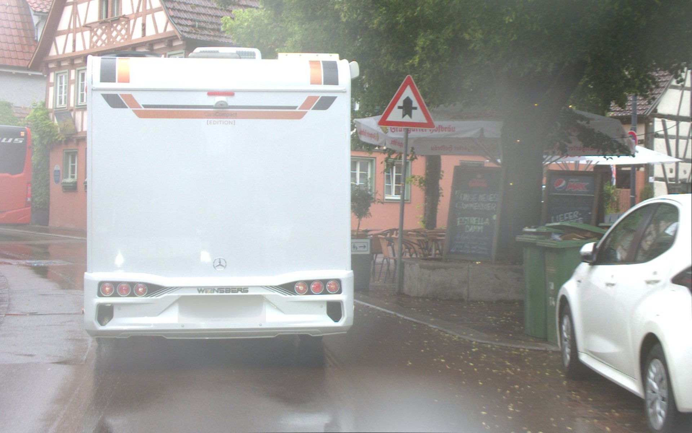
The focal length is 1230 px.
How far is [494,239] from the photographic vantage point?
665 inches

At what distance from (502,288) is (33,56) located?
35270 mm

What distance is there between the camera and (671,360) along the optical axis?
23.3ft

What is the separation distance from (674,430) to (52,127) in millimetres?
35004

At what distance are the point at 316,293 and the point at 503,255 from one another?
22.5 ft

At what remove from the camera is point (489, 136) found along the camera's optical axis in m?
18.4

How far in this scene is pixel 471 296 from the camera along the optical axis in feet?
53.5

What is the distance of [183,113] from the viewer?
32.7 ft

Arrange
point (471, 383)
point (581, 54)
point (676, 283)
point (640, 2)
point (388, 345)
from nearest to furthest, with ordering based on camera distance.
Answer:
1. point (676, 283)
2. point (471, 383)
3. point (388, 345)
4. point (640, 2)
5. point (581, 54)

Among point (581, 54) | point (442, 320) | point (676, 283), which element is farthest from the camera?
point (581, 54)

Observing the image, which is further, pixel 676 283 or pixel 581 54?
pixel 581 54

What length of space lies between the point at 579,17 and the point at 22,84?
115ft

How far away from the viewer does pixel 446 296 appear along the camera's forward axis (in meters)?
16.5

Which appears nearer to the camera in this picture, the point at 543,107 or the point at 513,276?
the point at 513,276

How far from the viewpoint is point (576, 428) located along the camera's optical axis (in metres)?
8.18

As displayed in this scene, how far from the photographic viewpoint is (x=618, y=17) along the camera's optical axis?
46.5 ft

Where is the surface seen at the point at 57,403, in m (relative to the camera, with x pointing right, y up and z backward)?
(-2.20, -1.46, -9.52)

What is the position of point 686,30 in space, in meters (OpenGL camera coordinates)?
(3.99, 2.11, -14.39)

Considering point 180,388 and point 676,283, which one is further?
point 180,388

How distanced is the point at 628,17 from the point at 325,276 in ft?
18.4

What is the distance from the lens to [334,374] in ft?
33.0

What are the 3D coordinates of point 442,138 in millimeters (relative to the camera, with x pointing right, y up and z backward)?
(1499, 1120, -18776)

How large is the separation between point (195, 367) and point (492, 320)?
15.0 feet
